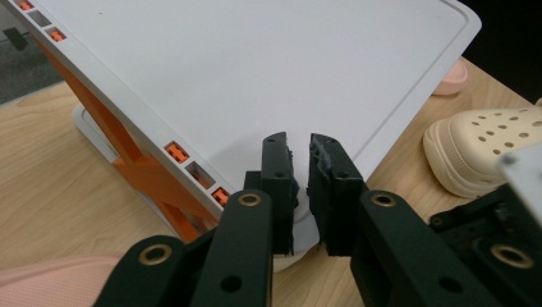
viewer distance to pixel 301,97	125mm
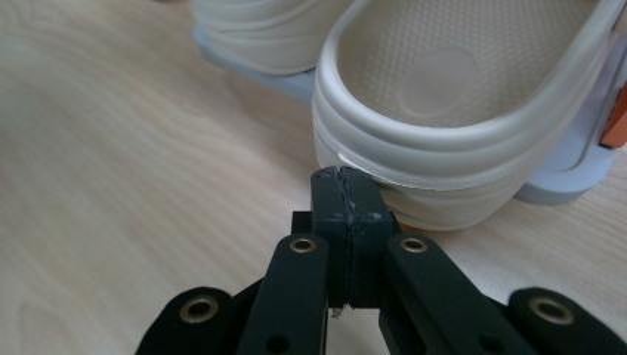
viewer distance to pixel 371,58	122mm
